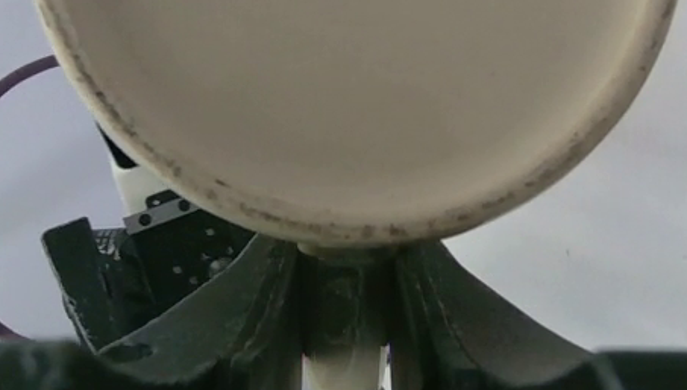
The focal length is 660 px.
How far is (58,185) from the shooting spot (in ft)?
2.564

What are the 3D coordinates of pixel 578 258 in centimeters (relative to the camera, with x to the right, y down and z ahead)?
(21.2, 5.7, 59.6)

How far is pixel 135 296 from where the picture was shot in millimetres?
312

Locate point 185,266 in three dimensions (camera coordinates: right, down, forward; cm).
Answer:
(-8.0, 3.4, 32.9)

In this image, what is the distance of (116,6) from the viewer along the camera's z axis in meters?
0.083

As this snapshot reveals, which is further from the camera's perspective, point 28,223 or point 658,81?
point 28,223

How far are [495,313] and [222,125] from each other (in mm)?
43

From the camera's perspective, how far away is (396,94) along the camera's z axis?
85 mm

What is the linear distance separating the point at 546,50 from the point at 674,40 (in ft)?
1.763

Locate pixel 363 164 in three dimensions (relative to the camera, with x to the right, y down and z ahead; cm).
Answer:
(0.2, -0.4, 8.7)

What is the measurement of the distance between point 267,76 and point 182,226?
258mm

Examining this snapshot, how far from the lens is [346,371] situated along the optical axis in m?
0.125

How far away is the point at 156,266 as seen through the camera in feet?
1.055

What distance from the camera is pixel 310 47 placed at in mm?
84

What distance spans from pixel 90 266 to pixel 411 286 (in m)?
0.248

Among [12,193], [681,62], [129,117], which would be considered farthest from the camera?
[12,193]

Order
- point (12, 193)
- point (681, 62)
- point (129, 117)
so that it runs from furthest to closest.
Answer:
point (12, 193) → point (681, 62) → point (129, 117)

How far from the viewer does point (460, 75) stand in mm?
85

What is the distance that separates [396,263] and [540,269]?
22.09 inches

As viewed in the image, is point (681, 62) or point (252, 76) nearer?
point (252, 76)

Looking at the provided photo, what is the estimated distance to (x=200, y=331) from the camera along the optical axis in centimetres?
7.9

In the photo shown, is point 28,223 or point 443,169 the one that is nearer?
point 443,169
